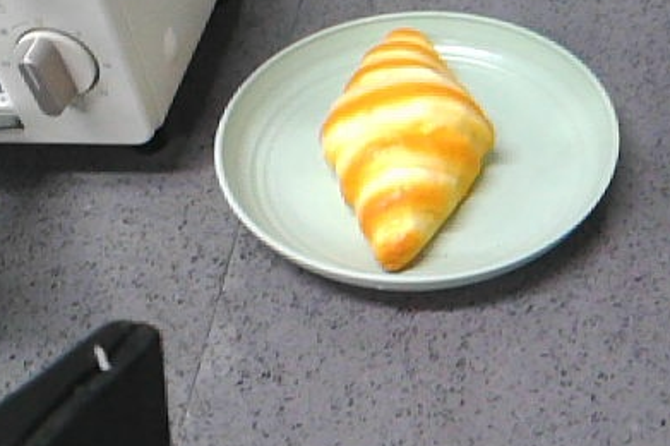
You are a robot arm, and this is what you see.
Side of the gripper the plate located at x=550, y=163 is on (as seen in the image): right
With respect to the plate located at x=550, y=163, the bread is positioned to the left in the frame.
